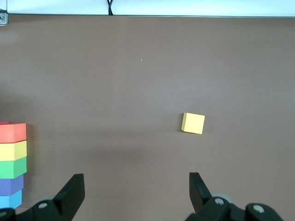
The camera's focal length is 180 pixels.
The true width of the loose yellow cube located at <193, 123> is 70 millimeters.
